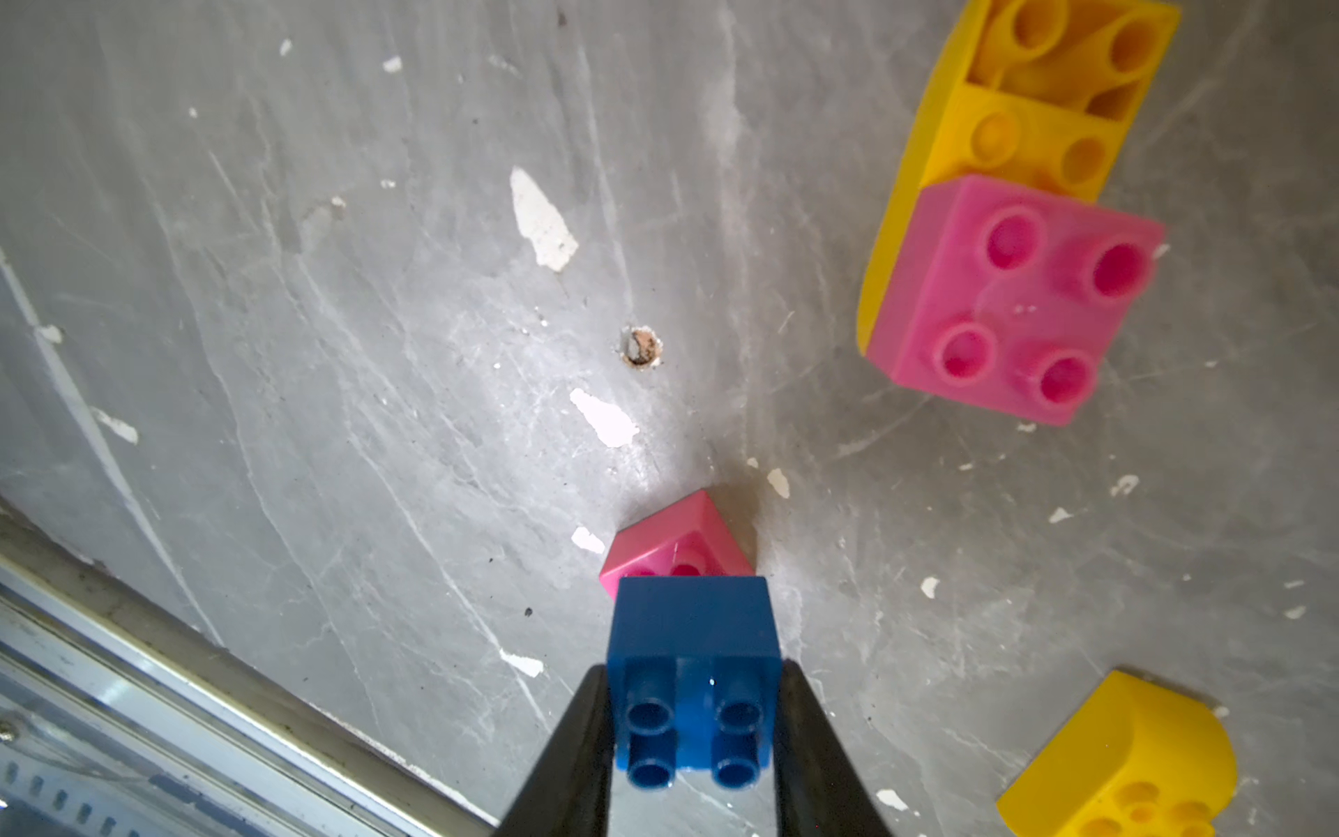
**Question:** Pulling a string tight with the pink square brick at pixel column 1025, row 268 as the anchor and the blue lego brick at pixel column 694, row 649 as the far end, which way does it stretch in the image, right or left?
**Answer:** left

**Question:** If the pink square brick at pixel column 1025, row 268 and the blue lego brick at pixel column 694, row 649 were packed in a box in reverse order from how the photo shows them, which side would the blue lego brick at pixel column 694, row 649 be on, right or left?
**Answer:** right

